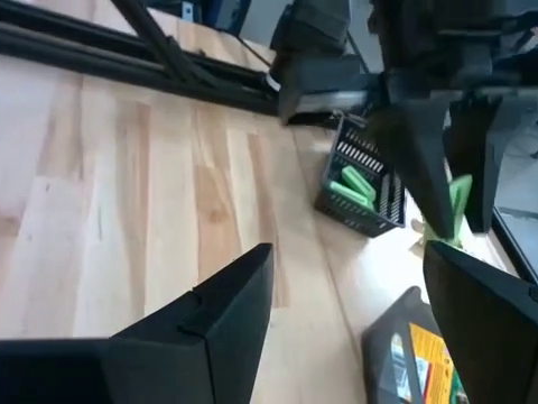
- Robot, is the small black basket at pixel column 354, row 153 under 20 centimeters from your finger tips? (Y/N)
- N.
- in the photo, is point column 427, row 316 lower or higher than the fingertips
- Lower.
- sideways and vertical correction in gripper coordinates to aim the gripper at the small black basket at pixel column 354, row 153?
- Right by 3.6 centimeters; down by 6.8 centimeters.
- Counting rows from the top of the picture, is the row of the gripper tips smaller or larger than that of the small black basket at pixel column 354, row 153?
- Larger.
